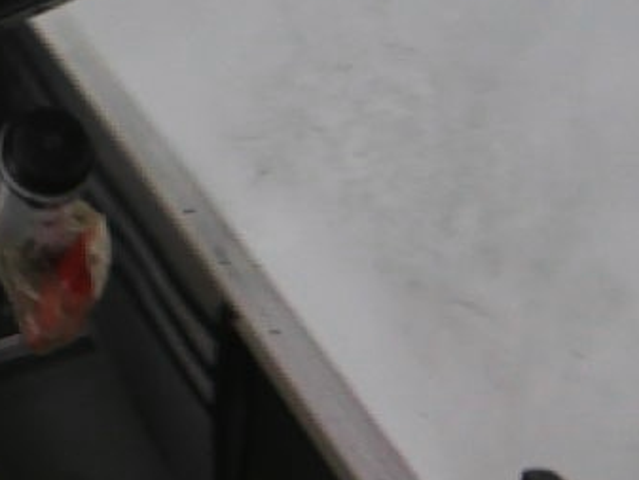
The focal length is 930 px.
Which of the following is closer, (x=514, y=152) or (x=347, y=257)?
(x=514, y=152)

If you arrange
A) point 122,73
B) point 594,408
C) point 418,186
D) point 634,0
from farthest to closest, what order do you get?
point 122,73, point 418,186, point 634,0, point 594,408

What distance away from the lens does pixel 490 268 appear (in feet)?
1.017

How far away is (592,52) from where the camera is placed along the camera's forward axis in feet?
1.009

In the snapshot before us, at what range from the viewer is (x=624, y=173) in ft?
0.951

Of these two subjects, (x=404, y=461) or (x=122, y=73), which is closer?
(x=404, y=461)

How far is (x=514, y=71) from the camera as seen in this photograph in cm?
32.4

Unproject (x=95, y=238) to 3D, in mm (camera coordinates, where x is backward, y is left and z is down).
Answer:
(-204, 49, 0)

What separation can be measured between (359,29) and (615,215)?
139 mm

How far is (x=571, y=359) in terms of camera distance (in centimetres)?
28.4

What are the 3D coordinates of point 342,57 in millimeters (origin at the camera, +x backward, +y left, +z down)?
(-378, -9, -73)

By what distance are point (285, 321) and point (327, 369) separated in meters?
0.029

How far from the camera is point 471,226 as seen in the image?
0.319 metres

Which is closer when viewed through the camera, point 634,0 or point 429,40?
point 634,0

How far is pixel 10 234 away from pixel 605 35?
204mm

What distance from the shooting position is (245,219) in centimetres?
38.9

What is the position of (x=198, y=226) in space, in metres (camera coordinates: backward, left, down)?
(-0.401, 0.052, -0.006)

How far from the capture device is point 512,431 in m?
0.290

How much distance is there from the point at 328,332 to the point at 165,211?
0.113m

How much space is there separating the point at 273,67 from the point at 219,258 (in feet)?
0.282

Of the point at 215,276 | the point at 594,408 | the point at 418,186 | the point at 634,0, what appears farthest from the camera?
the point at 215,276

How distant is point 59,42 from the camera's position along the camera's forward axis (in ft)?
1.633

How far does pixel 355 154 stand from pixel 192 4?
139 mm
